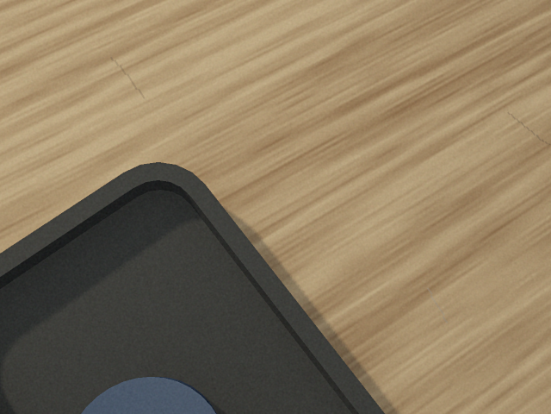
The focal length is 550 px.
whats closer to the camera the tray seen at [134, 312] or pixel [506, 247] the tray seen at [134, 312]
Who's farther from the camera here, pixel [494, 321] or pixel [58, 386]? pixel [494, 321]
Along the viewing direction, how far away is pixel [485, 280]? Roughly is fine. Don't use digits. twenty-one centimetres
